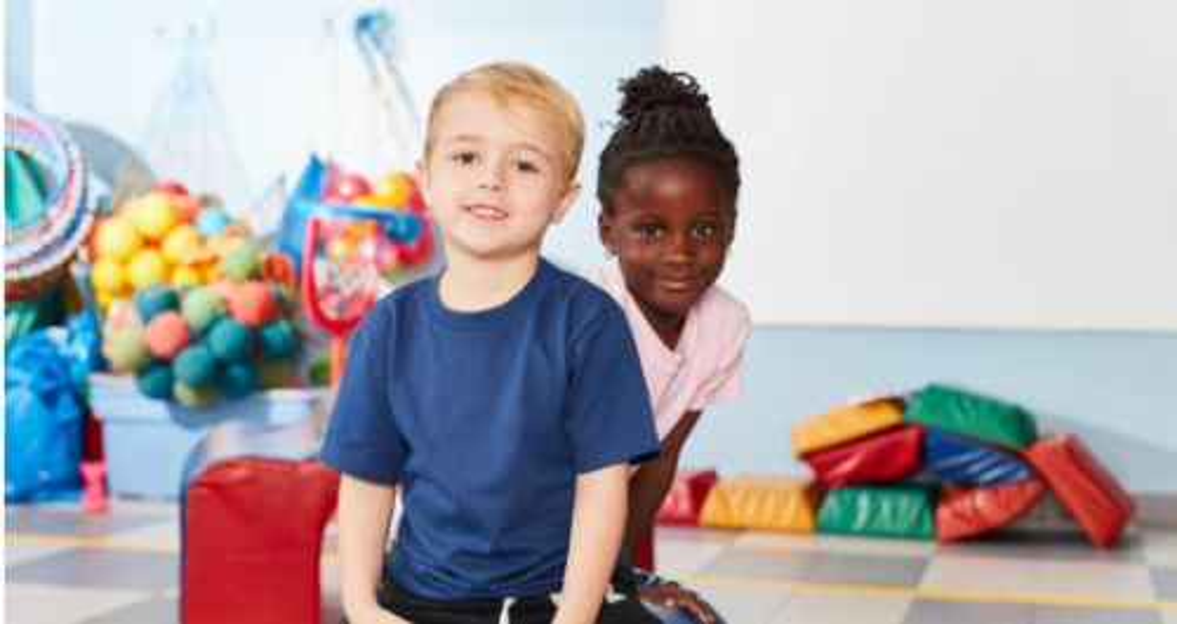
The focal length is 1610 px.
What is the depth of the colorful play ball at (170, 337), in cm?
506.6
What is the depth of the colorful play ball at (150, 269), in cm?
529.7
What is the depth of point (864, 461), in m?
4.645
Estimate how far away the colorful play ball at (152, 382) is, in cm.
518.8
